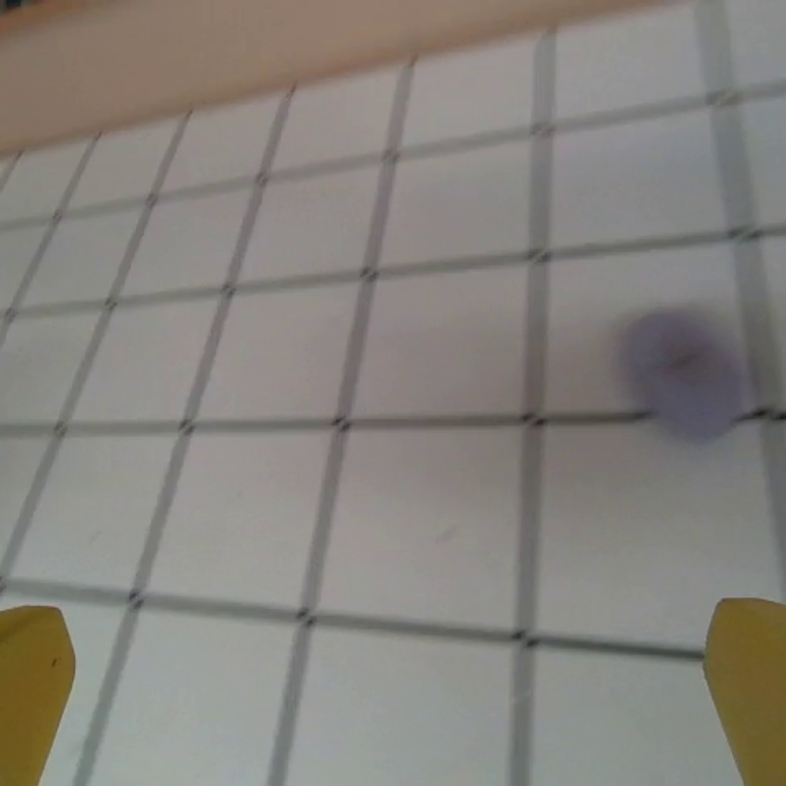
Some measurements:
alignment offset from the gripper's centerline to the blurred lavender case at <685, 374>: 0.13 metres right, 0.04 metres down.
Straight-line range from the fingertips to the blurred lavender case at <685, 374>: 0.22 metres.
